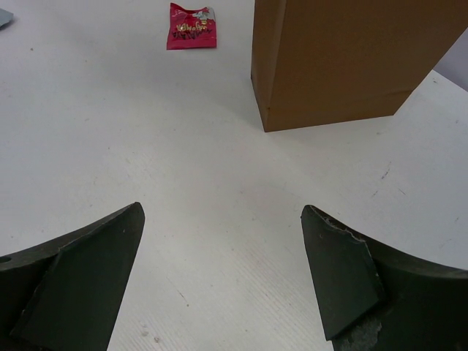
Am I, at my fingertips, closer than 40cm to the tall brown kraft paper bag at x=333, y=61? Yes.
